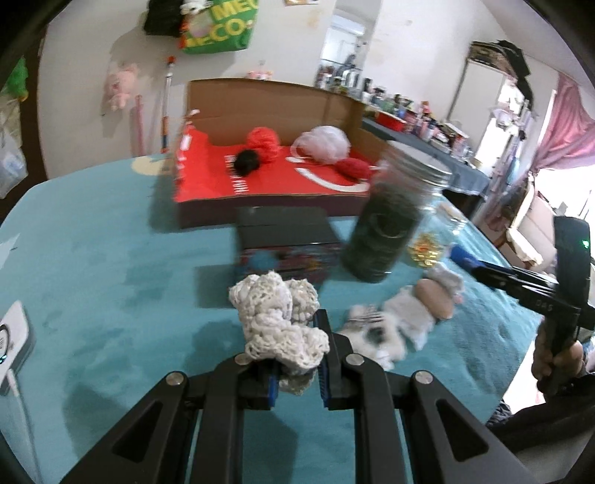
what's the real distance the spot at pixel [240, 303] to the spot at pixel [374, 254]
I need it in centimeters. No need to be exact. Don't use digits.
Answer: fourteen centimetres
Guess how far the spot at pixel [294, 205] is from the lens. I need it in centimeters. No need to be exact. Don't use digits.
Answer: twenty-three centimetres
Give me the difference in range between the spot at pixel [374, 254] and the spot at pixel [240, 303], the first being farther. I need it in centimeters. No need to be exact. Don't use digits.
Answer: ten centimetres
i need the depth for the spot at pixel [386, 381]
I need it in centimeters. No need to be exact. Don't use digits.
Answer: six centimetres
